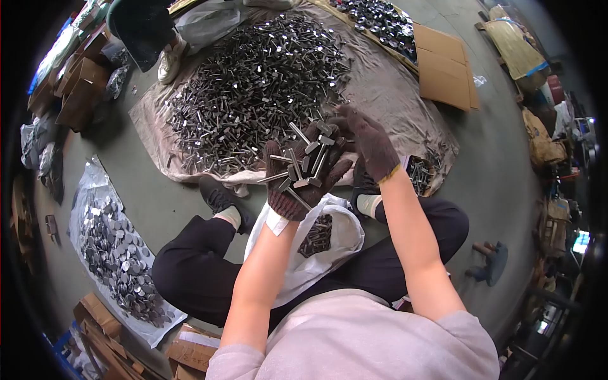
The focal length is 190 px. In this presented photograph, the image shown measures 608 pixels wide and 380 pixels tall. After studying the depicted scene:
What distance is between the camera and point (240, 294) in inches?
11.03

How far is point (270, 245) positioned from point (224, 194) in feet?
1.148

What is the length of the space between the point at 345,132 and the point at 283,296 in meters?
0.355

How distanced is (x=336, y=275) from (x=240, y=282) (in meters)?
0.244

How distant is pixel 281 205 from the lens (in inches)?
12.24

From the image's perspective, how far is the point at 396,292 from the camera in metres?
0.448

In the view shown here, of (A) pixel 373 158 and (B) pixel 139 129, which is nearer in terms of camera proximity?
(A) pixel 373 158

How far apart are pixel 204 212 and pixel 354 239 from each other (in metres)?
0.513

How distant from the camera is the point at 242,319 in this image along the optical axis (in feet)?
0.794

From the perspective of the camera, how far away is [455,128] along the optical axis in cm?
74.7

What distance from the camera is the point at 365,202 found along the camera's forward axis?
1.969 ft

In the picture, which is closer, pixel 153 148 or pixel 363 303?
pixel 363 303

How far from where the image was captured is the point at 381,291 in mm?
438

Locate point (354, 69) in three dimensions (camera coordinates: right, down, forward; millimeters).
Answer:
(200, -517, 679)

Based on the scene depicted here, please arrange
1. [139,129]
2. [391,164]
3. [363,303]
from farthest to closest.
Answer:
[139,129], [363,303], [391,164]

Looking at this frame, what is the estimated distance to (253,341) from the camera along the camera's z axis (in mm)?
207

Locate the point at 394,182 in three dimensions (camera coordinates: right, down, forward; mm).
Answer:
(139, -17, 288)

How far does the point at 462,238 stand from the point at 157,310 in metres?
1.256

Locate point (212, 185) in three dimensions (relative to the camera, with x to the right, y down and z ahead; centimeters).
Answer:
(-31.4, -2.3, 58.8)

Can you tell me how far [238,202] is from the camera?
2.048 feet

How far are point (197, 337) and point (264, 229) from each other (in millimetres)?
756

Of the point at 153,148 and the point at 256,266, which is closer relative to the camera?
the point at 256,266

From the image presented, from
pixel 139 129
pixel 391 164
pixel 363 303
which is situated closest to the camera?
pixel 391 164
